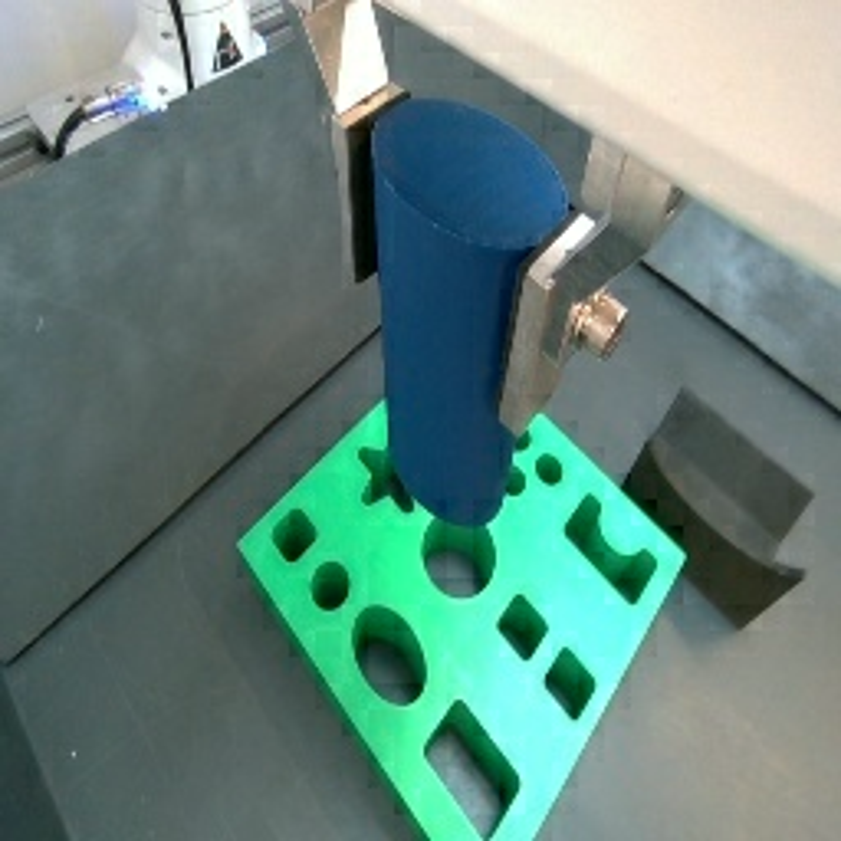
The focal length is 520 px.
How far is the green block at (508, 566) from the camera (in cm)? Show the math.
Real size ~ 23.1 cm
Edges: (352, 723), (601, 474)
Apparent size = sqrt((601 - 352)**2 + (723 - 474)**2) = 352 px
Distance = focal length * real size / apparent size = 520 * 23.1 / 352 = 34.1 cm
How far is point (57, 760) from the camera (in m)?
0.339
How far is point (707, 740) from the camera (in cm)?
36.7
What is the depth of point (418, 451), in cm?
17.8
